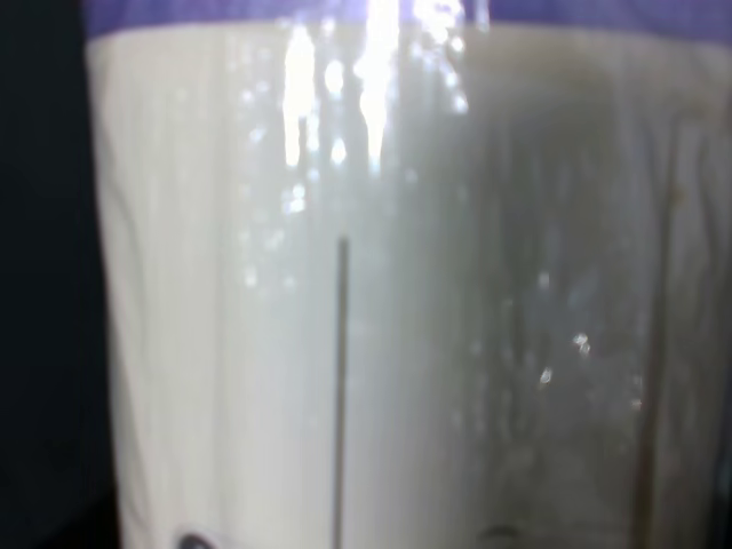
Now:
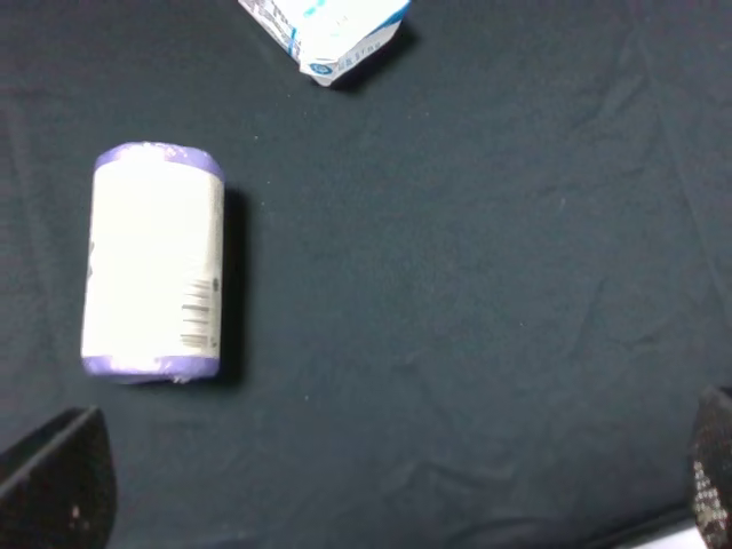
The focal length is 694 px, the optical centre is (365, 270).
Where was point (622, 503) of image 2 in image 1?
out of view
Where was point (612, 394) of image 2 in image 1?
out of view
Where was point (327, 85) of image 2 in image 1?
out of view
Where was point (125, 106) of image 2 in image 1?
out of view
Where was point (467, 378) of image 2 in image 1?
out of view
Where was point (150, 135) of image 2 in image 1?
out of view
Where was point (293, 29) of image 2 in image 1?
out of view
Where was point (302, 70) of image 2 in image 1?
out of view
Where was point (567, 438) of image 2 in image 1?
out of view
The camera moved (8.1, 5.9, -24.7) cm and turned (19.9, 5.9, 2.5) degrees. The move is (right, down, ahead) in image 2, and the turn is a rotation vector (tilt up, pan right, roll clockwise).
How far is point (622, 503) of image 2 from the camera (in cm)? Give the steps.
Match in image 1: out of view, so can't triangulate
Depth ≈ 42.4 cm
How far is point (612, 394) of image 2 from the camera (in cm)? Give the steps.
Match in image 1: out of view, so can't triangulate
Depth ≈ 43.6 cm
